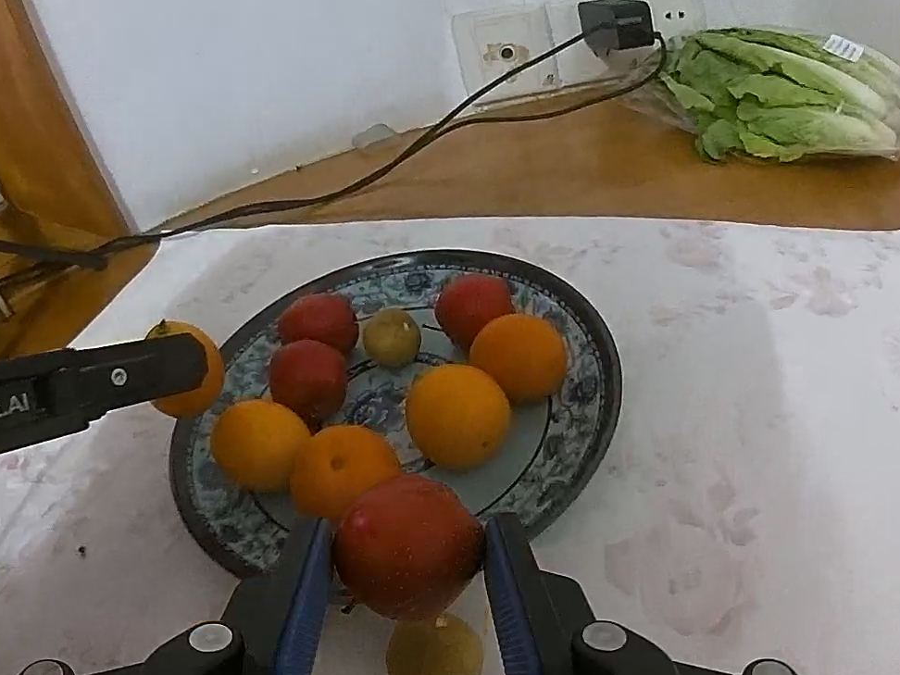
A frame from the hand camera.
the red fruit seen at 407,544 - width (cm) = 3.0
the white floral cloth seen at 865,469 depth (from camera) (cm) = 15.0
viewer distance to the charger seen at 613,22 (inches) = 14.3
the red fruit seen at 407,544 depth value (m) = 0.110
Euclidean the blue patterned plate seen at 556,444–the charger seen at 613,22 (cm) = 37.0
